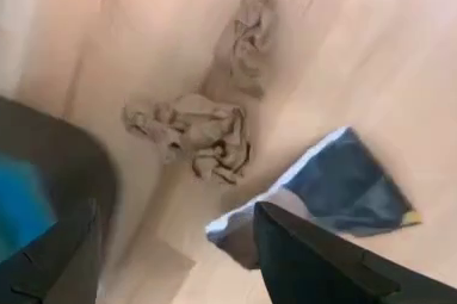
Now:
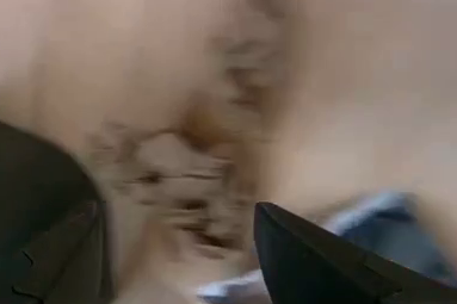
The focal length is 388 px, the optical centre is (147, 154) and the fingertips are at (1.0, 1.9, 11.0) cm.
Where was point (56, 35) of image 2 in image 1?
[98, 37]
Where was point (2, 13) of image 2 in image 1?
[53, 21]
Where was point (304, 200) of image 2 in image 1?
[286, 143]
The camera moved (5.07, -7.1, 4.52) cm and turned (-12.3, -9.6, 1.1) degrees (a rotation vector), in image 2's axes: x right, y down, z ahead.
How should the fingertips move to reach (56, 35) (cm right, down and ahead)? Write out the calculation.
Match in image 1: (98, 37)
Lens distortion: small
Without the rotation = (98, 37) rotated by (12.3, 9.6, -1.1) degrees = (159, -60)
Disparity in x = 159 - 56 = 103 px
Pixels from centre = 159 - 147 = 12 px
Depth = (focal length · move right - pixels from centre · move ahead) / disparity = (388 · 5.07 - 12 · 4.52) / 103 = (1967.16 - 54.24) / 103 = 1912.92 / 103 = 18.6 cm
Right of the camera = (x - centre x) · depth / focal length = (56 - 147) · 18.6 / 388 = -4.4 cm
Down from the camera = (y - centre y) · depth / focal length = (35 - 154) · 18.6 / 388 = -5.7 cm
Offset = (right, down, depth) - fingertips = (-4.4, -5.7, 18.6) - (1.0, 1.9, 11.0) = (-5.4, -7.6, 7.6) cm
Between the fingers? no
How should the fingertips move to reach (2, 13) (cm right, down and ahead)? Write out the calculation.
Match in image 1: (53, 21)
Lens distortion: small
Without the rotation = (53, 21) rotated by (12.3, 9.6, -1.1) degrees = (110, -74)
Disparity in x = 110 - 2 = 108 px
Pixels from centre = 110 - 147 = -37 px
Depth = (focal length · move right - pixels from centre · move ahead) / disparity = (388 · 5.07 - (-37) · 4.52) / 108 = (1967.16 - (-167.24)) / 108 = 2134.4 / 108 = 19.8 cm
Right of the camera = (x - centre x) · depth / focal length = (2 - 147) · 19.8 / 388 = -7.4 cm
Down from the camera = (y - centre y) · depth / focal length = (13 - 154) · 19.8 / 388 = -7.2 cm
Offset = (right, down, depth) - fingertips = (-7.4, -7.2, 19.8) - (1.0, 1.9, 11.0) = (-8.4, -9.1, 8.8) cm
Between the fingers? no
